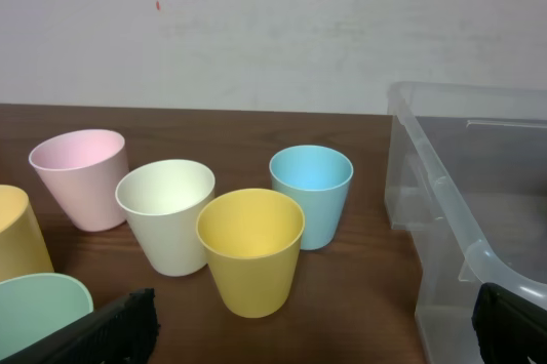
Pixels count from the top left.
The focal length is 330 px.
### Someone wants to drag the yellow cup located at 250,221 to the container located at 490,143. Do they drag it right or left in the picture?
right

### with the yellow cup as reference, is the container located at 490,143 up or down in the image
up

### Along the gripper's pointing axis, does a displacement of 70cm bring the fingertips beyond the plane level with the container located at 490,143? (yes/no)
yes

